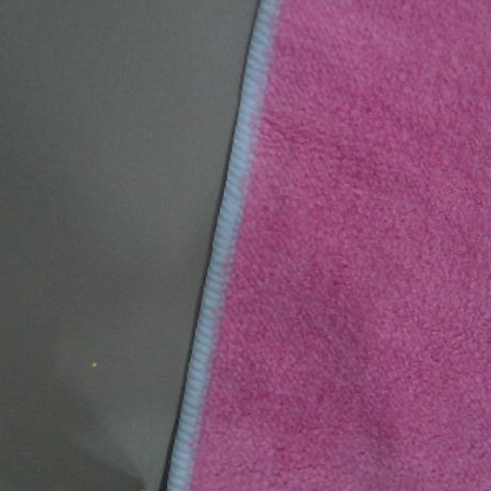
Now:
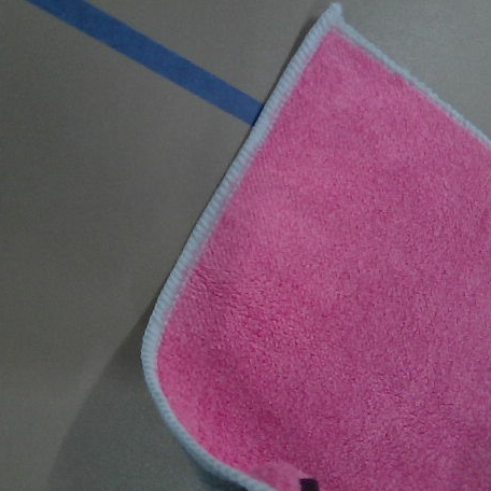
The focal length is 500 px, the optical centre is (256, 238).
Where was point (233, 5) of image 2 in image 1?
out of view
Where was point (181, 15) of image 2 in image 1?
out of view
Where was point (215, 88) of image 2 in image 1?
out of view
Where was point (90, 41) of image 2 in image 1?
out of view
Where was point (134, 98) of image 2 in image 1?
out of view
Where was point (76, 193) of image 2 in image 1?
out of view
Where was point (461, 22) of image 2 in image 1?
out of view
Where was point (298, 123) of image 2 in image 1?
out of view
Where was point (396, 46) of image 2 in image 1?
out of view
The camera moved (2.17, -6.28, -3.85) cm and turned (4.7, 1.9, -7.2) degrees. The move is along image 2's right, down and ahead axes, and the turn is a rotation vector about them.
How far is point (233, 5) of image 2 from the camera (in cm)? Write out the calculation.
Same point in image 1: out of view, so can't triangulate
Depth ≈ 19.7 cm
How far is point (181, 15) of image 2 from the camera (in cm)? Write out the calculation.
Same point in image 1: out of view, so can't triangulate
Depth ≈ 19.1 cm
